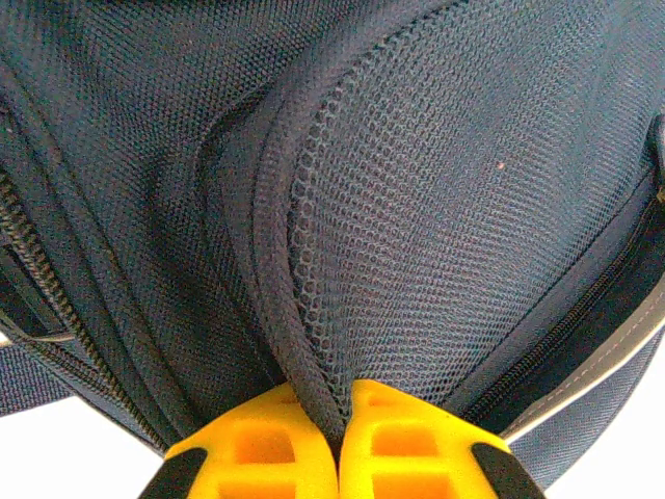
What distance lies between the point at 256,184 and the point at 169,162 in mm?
27

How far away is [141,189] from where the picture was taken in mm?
83

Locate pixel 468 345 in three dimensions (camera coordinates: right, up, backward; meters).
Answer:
(0.036, -0.025, -0.107)

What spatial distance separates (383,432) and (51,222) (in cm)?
7.1

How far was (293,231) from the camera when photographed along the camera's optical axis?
0.222 feet

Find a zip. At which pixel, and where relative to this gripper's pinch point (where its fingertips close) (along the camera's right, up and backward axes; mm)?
(52, 291), offset (-54, 27, 18)

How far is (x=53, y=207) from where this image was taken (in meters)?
0.07

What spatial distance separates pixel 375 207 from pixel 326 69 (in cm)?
2.7

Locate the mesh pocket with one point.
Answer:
(447, 208)

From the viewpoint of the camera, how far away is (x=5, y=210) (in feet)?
0.23

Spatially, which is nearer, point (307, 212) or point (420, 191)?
point (307, 212)

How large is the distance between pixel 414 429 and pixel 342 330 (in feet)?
0.07

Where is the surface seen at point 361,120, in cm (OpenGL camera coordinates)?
(0.5, 2.3, -7.4)

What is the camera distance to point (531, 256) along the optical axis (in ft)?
0.39

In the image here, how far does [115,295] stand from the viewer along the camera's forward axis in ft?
0.27

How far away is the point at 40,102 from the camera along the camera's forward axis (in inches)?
2.81

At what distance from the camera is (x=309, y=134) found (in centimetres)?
6.7

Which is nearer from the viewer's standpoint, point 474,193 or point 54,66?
point 54,66

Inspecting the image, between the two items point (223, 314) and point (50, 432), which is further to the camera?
point (50, 432)
